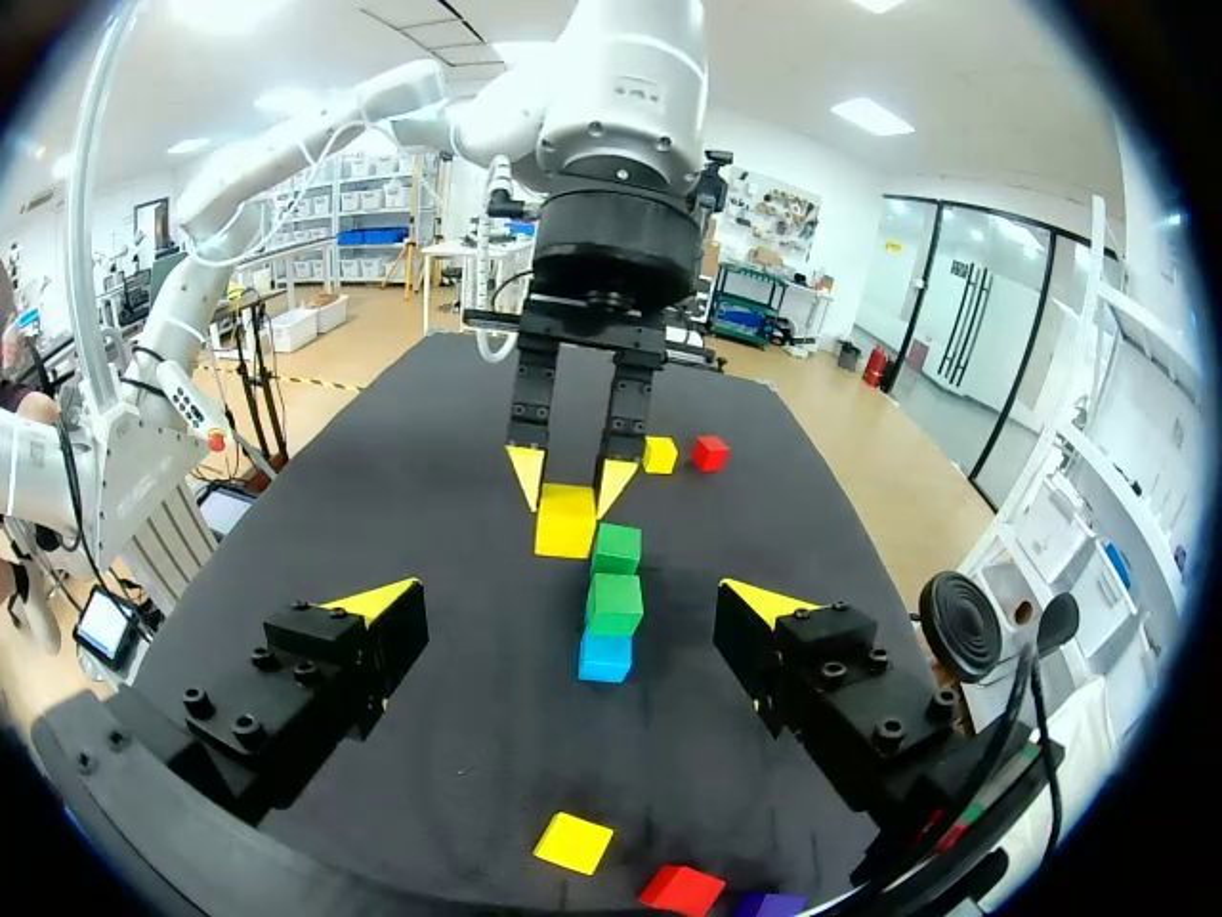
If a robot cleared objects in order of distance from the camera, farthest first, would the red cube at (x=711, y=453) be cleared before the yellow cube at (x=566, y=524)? yes
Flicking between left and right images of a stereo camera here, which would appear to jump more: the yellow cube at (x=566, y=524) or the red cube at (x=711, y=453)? the yellow cube
